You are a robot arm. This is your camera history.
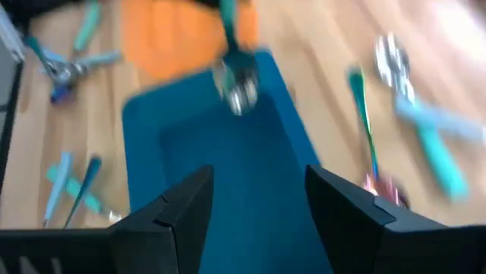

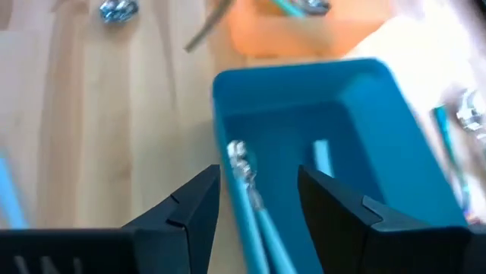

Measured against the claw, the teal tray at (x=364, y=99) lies right.
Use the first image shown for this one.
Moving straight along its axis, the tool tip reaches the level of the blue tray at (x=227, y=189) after 156 millimeters.
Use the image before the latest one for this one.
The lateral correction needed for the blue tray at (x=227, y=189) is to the left.
